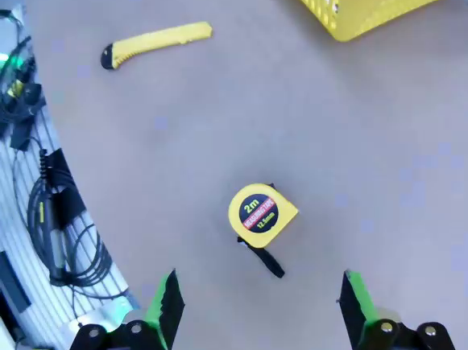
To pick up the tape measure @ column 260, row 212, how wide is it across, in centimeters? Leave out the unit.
5.7
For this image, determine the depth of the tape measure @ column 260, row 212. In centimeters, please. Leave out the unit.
28.6
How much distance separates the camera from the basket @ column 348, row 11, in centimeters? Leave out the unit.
21.0
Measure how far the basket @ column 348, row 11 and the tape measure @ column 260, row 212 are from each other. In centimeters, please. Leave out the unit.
20.5
